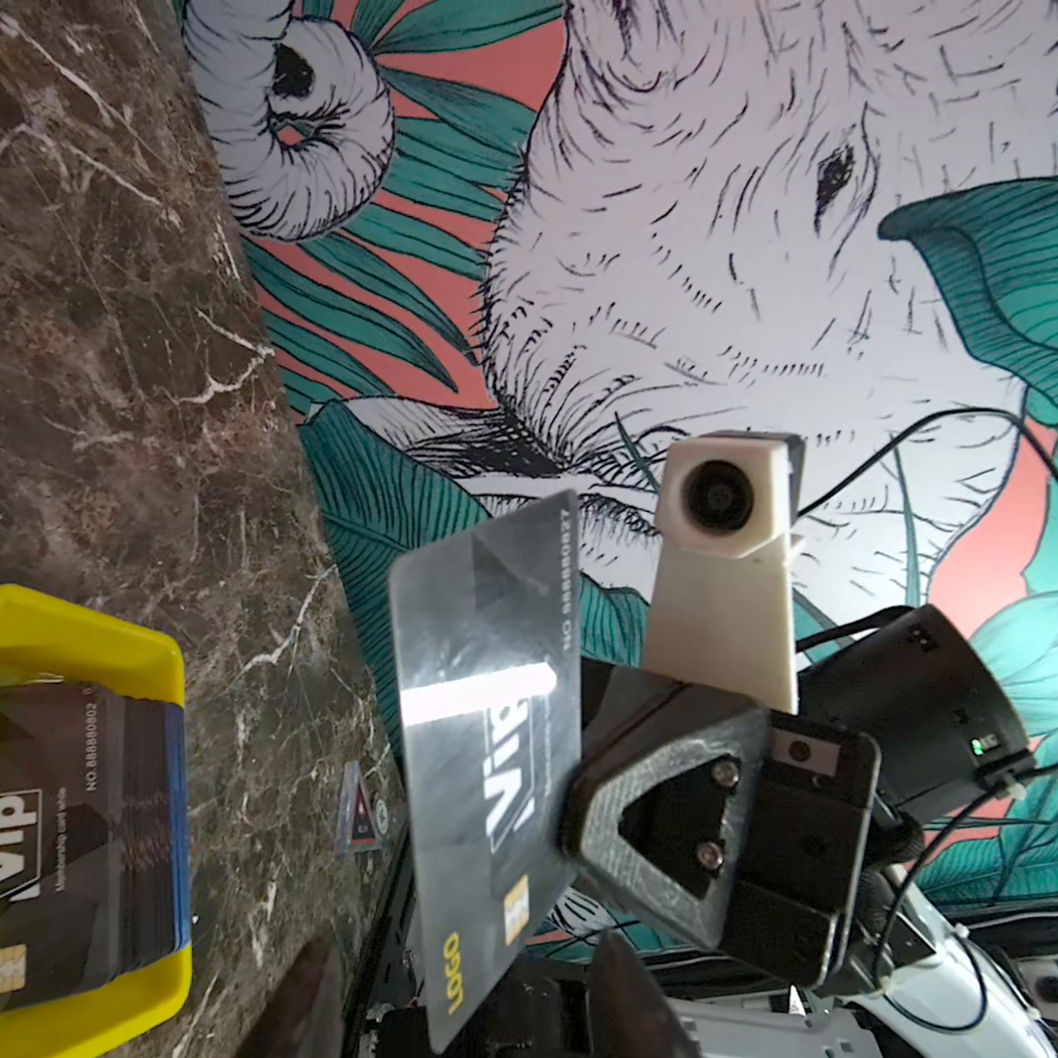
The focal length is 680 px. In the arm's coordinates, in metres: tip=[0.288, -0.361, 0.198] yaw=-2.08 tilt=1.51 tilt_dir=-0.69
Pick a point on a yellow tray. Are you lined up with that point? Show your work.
Yellow tray: at (4, 1053)
Spot straight below the gripper: left of the image
Gap right in the image ≈ 0.072 m
Gap up in the image ≈ 0.032 m
Image right, in the arm's axes = (cos(yaw), sin(yaw)) = (cos(-2.08), sin(-2.08)) = (-0.487, -0.873)
Image up, in the arm's axes = (-sin(yaw), cos(yaw)) = (0.873, -0.487)
Move = gap right · image right + gap up · image up = 0.072 · (-0.487, -0.873) + 0.032 · (0.873, -0.487) = (-0.007, -0.078) m
Target = tip + move = (0.288, -0.361) + (-0.007, -0.078) = (0.281, -0.439) m
Length of the move = √((-0.007)² + (-0.078)²) = 0.078 m
Lined up (within 0.02 m)? 0.078 ≥ 0.02, so no
